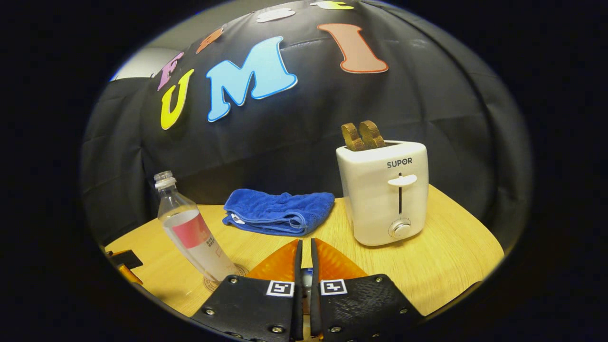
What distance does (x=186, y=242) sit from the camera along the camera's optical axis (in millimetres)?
112

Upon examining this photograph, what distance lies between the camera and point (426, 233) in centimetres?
17.0

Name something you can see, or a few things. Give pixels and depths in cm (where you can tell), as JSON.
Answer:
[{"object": "folded blue towel", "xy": [279, 212]}, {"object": "wooden worktop", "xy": [451, 266]}, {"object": "white toaster", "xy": [383, 192], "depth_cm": 16.1}]

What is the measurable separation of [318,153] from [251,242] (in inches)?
11.94

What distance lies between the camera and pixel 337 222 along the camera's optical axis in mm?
302

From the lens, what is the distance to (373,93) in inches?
13.30

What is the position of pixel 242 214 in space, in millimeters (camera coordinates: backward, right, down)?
(-369, -165, 119)

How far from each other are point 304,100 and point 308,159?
0.623ft

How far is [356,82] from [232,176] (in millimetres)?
516

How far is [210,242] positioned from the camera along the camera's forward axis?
140 mm

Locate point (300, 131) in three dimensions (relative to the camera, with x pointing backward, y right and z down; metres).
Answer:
(-0.399, -0.009, -0.136)

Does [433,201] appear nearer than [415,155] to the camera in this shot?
No

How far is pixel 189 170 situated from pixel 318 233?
22.60 inches

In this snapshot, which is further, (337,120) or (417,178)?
(337,120)

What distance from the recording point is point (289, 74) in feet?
1.131

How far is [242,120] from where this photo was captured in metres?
0.411

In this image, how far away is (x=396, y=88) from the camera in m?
0.316

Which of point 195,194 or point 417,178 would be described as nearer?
point 417,178
